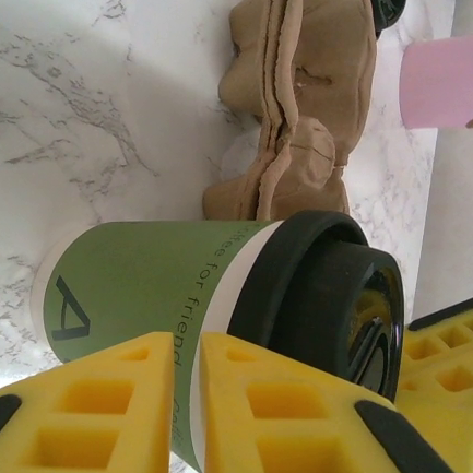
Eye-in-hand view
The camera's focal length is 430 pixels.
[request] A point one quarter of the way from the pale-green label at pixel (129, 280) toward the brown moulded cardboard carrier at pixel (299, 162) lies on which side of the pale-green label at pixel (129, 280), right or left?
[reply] right
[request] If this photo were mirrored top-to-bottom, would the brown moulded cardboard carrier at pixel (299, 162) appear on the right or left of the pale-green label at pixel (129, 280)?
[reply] right
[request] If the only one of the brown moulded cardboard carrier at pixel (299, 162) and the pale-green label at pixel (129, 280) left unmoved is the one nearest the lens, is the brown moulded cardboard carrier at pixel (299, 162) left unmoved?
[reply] no
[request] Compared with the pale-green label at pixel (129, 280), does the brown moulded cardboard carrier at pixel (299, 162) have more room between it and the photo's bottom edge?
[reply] yes
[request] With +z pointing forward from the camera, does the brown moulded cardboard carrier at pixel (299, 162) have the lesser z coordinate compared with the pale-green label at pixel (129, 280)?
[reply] no
